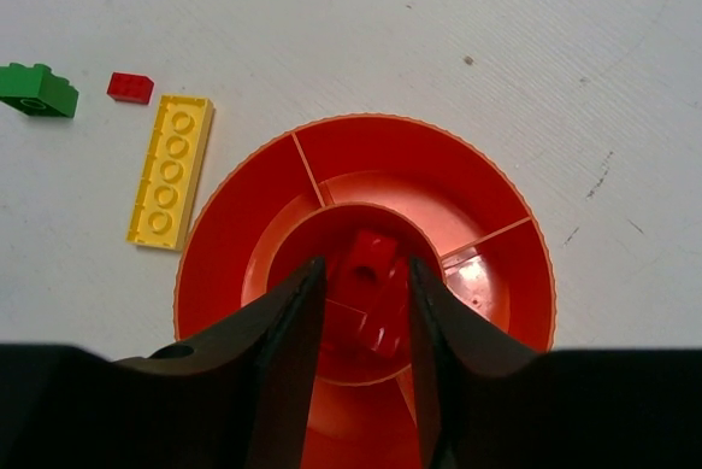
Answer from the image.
To set a sponge in the same half of the image as the green lego at [30, 91], should the robot put it in the right or left half?
left
In a per-half count of items, which half's total, left or right, does the green lego at [30, 91] add to?
left
